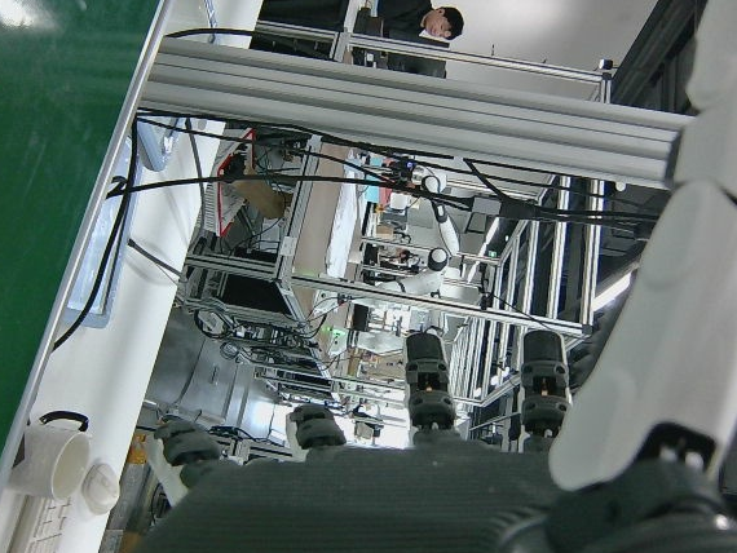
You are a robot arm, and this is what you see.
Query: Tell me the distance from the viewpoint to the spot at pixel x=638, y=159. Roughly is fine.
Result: In this image, the depth of the spot at pixel x=638, y=159 is roughly 0.51 m.
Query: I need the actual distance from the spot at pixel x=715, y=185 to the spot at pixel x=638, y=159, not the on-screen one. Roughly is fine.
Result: The estimated distance from the spot at pixel x=638, y=159 to the spot at pixel x=715, y=185 is 0.46 m.
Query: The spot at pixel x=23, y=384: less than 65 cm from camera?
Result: yes
